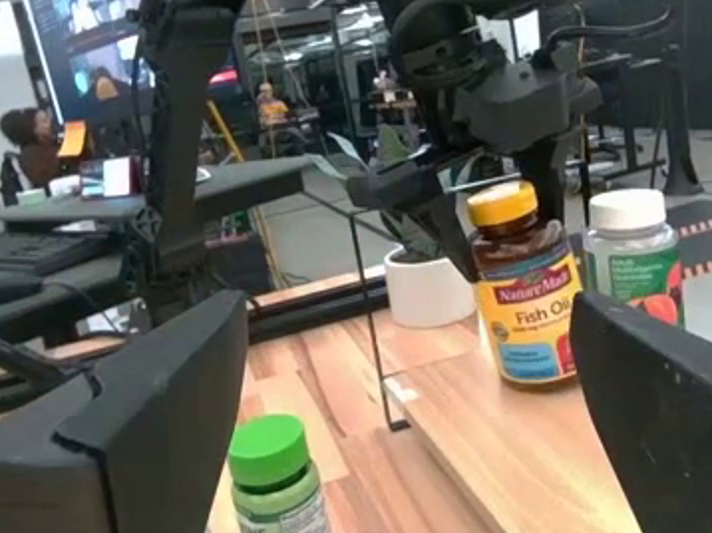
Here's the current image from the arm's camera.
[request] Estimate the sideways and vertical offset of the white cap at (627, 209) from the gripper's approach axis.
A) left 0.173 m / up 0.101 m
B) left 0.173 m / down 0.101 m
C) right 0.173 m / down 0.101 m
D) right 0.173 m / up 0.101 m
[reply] C) right 0.173 m / down 0.101 m
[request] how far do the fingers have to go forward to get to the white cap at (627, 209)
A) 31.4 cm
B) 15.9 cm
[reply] A) 31.4 cm
